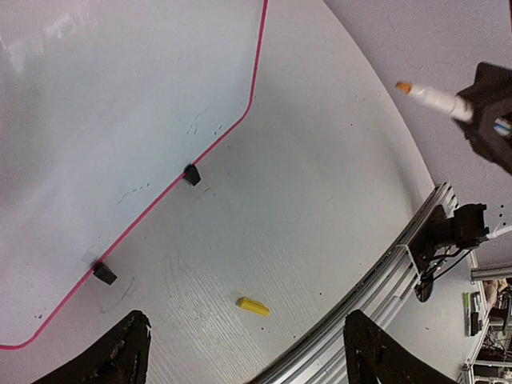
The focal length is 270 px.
To shove the whiteboard at x=120, y=90 toward the middle of the image, which side of it do you press on, right or left?
left
Which side border of the image, left or right, has more space between it and the whiteboard at x=120, y=90?
right
